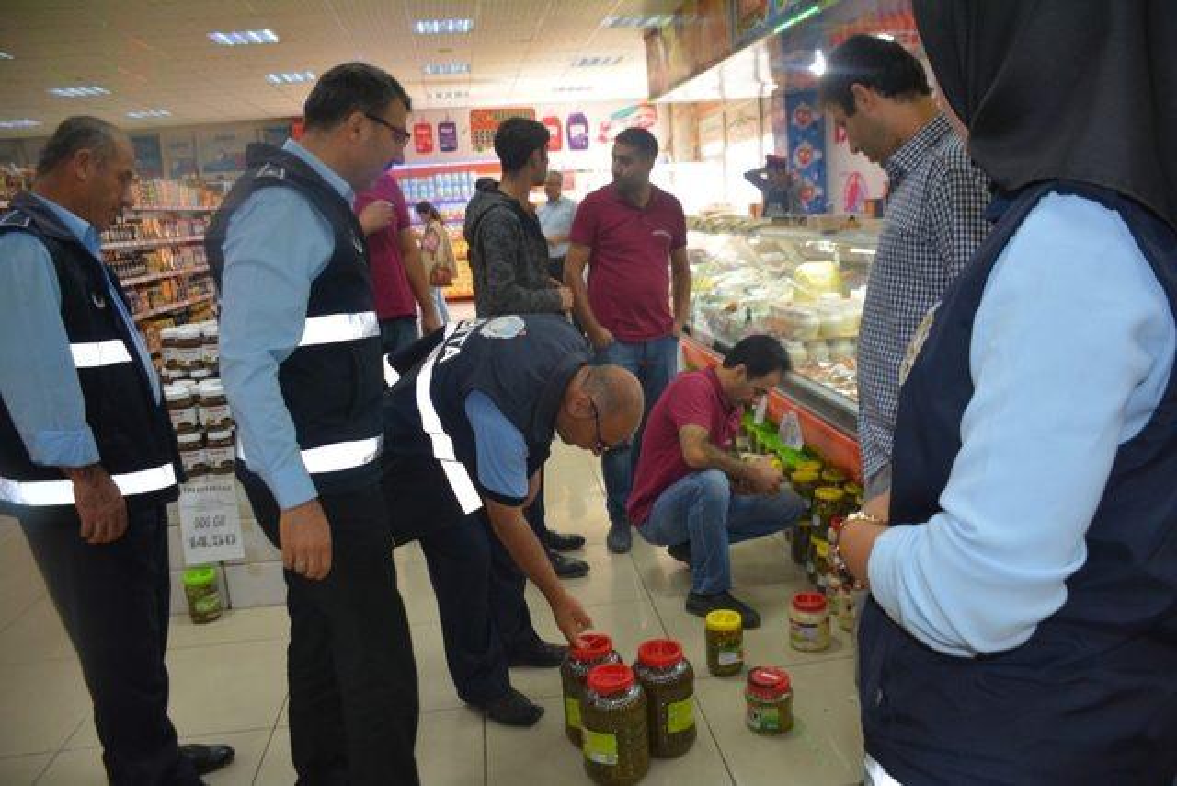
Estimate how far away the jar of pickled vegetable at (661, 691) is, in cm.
247.9
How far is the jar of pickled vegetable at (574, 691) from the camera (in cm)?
255.1
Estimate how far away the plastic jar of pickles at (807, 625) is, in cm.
303.9
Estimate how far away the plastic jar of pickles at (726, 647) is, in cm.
290.2
